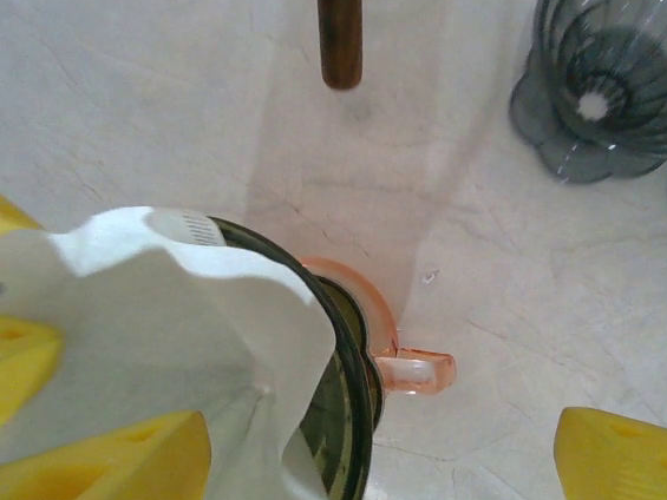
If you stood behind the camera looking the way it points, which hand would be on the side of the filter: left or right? left
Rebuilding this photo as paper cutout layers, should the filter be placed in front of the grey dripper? yes
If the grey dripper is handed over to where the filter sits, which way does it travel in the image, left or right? left
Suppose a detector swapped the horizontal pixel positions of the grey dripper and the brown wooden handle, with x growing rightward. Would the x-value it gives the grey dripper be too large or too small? too small
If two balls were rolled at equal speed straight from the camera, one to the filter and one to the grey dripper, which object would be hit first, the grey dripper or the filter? the filter
